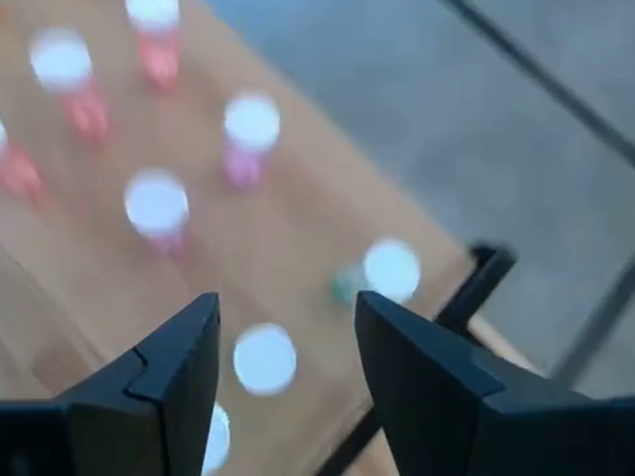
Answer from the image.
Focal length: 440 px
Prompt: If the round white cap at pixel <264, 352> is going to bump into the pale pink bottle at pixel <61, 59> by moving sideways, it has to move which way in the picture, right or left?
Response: left

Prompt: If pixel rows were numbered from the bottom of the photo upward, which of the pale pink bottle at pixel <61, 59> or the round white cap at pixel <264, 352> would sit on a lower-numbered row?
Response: the round white cap

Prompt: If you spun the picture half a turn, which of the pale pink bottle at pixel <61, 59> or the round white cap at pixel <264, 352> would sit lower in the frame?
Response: the pale pink bottle

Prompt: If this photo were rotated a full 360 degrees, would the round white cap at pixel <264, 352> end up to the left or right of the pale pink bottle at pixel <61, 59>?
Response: right

